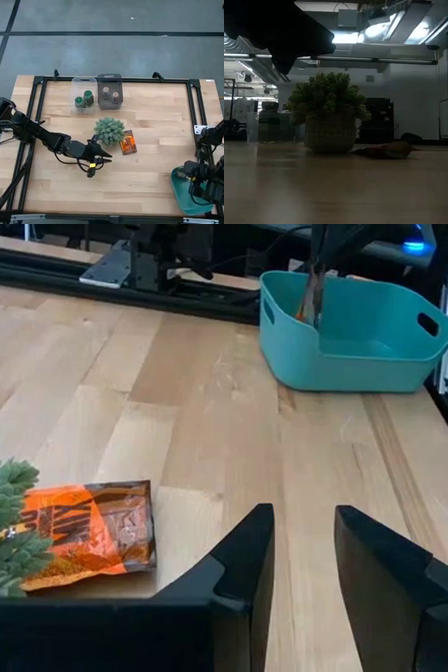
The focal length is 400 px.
Find the distance between the packet at (92,529) and the camera.
[A] 11.5 centimeters [B] 24.5 centimeters

B

Find the distance between the teal bin at (355,330) and the camera.
[A] 51.8 centimeters [B] 84.2 centimeters [C] 222.8 centimeters [D] 137.0 centimeters

A

Find the distance between pixel (230,317) and the camera.
[A] 94.5 centimeters [B] 29.1 centimeters [C] 52.5 centimeters

C

Find the distance between pixel (157,544) and the camera.
[A] 26.4 centimeters [B] 47.7 centimeters

A

